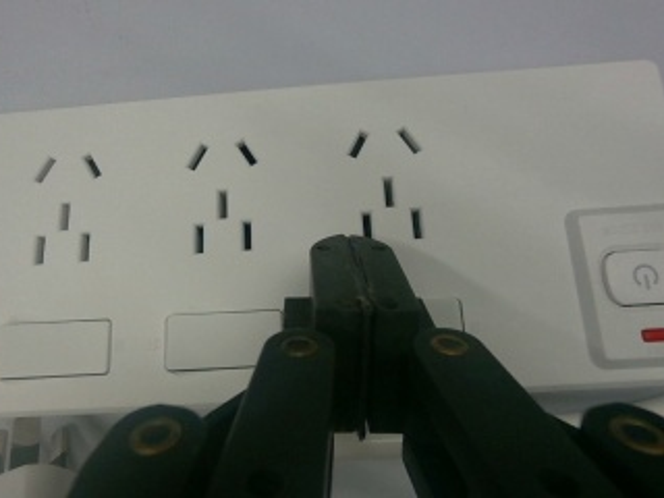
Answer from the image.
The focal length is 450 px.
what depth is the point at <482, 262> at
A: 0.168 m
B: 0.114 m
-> B
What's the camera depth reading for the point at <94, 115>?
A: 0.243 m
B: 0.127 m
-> B
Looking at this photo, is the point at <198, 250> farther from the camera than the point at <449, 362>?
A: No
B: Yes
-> B
